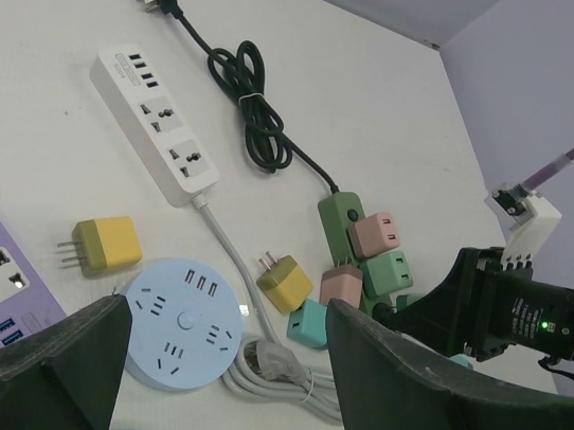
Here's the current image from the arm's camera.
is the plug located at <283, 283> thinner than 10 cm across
Yes.
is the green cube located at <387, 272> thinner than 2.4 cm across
No.
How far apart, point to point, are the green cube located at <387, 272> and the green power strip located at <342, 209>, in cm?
10 cm.
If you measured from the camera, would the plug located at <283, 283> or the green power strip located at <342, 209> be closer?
The plug.
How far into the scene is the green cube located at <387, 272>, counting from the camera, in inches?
17 in.
